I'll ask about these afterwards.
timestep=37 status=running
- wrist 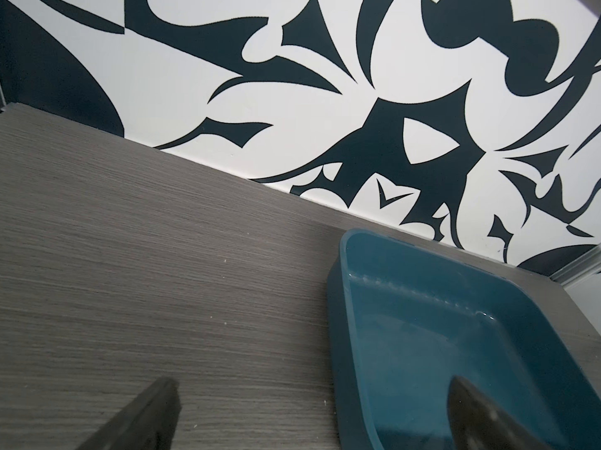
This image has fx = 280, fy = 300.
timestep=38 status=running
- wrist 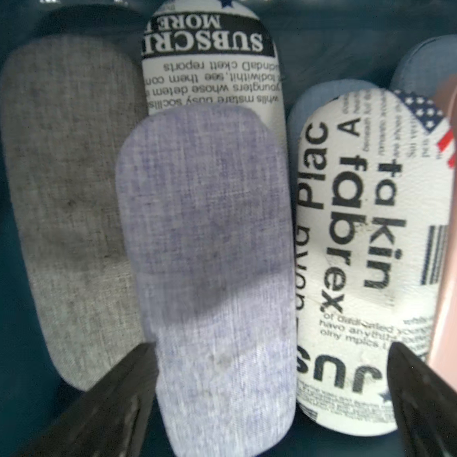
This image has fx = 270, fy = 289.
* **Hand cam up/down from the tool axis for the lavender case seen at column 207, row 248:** up
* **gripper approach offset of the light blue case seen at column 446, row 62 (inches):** 3.1
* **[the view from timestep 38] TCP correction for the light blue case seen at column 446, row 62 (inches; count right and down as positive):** (3.3, -3.5)
